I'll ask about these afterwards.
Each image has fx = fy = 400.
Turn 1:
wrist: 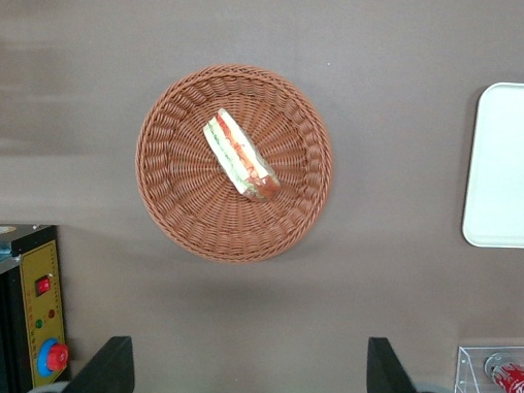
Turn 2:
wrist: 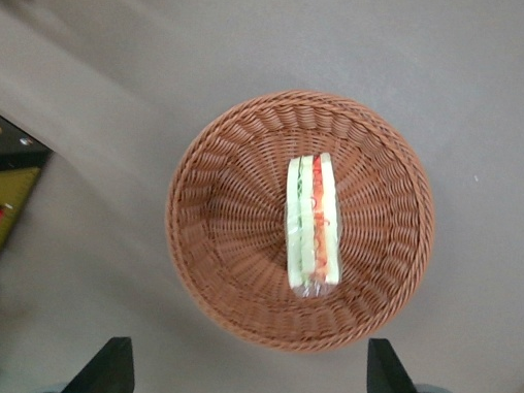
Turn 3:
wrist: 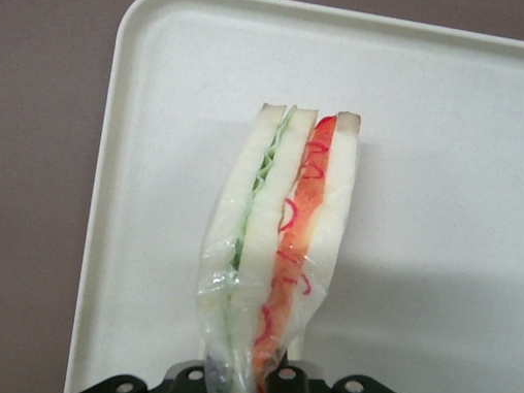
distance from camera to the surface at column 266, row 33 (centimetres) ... 22.4
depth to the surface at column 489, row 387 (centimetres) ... 21.5
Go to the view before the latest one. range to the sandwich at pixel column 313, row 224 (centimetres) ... 38.9
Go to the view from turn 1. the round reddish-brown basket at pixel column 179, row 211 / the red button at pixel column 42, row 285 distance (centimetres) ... 23.6
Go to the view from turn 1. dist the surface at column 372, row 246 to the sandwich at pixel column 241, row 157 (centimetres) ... 28.0
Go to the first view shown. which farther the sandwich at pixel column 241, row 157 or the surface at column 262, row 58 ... surface at column 262, row 58
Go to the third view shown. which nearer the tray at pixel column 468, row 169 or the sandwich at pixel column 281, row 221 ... sandwich
